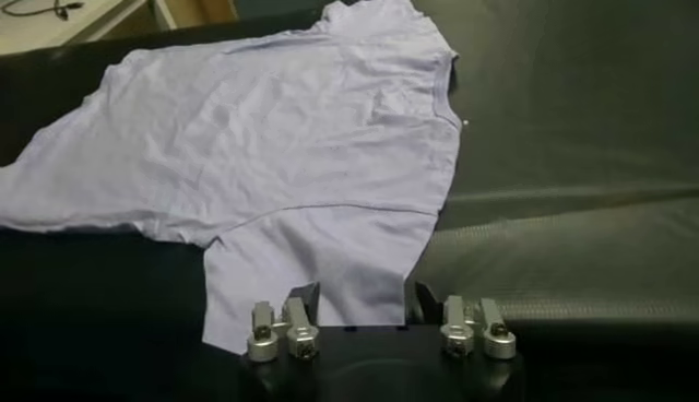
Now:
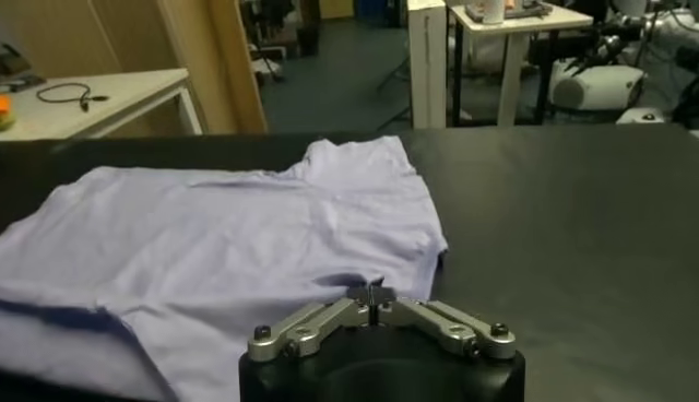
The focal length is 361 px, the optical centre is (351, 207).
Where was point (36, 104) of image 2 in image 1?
[7, 19]
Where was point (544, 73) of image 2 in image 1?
out of view
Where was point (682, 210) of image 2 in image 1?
[635, 25]
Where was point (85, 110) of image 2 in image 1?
[65, 19]
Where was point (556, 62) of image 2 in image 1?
out of view
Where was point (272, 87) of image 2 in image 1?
out of view
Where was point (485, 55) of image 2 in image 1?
out of view
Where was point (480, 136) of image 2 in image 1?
out of view
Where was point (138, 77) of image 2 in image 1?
out of view
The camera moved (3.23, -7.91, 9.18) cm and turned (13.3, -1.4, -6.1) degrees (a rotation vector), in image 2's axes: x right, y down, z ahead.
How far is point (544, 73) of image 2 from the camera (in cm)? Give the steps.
In image 1: out of view, so can't triangulate
Depth by eye ≈ 204.4 cm
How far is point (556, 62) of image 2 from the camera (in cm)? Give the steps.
In image 1: out of view, so can't triangulate
Depth by eye ≈ 242.8 cm
